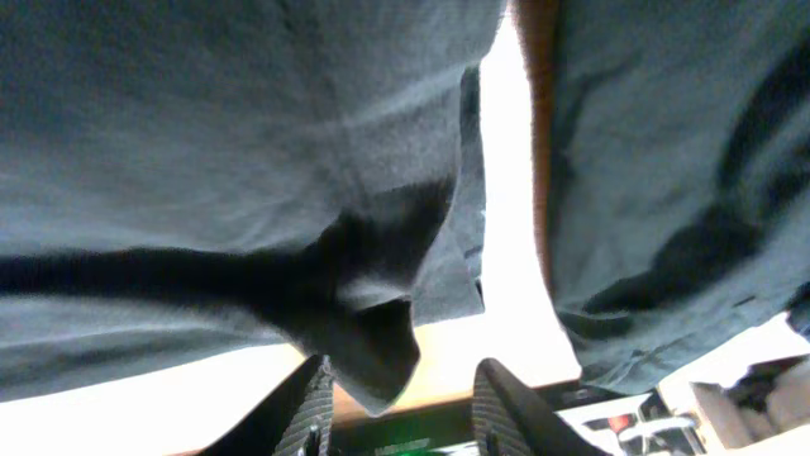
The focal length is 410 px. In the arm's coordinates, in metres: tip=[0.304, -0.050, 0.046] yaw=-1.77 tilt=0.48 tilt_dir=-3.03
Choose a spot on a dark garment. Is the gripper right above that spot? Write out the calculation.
Dark garment: at (679, 213)
Going straight down, the gripper lands at: (378, 228)
Gap right in the image ≈ 0.089 m
Gap up in the image ≈ 0.004 m
Image right, in the arm's axes = (cos(yaw), sin(yaw)) = (cos(-1.77), sin(-1.77)) = (-0.198, -0.980)
Image up, in the arm's axes = (-sin(yaw), cos(yaw)) = (0.980, -0.198)
Move = gap right × image right + gap up × image up = 0.089 × (-0.198, -0.980) + 0.004 × (0.980, -0.198) = (-0.014, -0.088) m
New position = tip + move = (0.304, -0.050) + (-0.014, -0.088) = (0.290, -0.138) m
Length of the move = √((-0.014)² + (-0.088)²) = 0.089 m
Lined up (within 0.02 m)? 0.089 ≥ 0.02, so no
